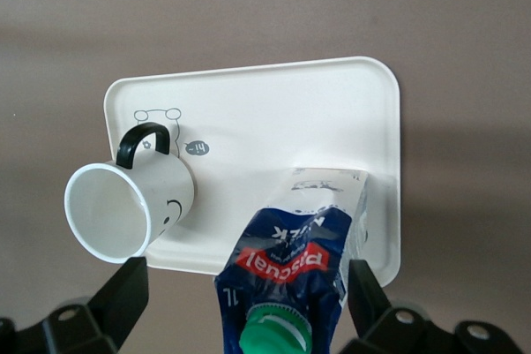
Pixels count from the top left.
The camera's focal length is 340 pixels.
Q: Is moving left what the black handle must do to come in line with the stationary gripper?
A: no
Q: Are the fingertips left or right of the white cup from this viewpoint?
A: right
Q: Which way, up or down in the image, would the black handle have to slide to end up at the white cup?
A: down
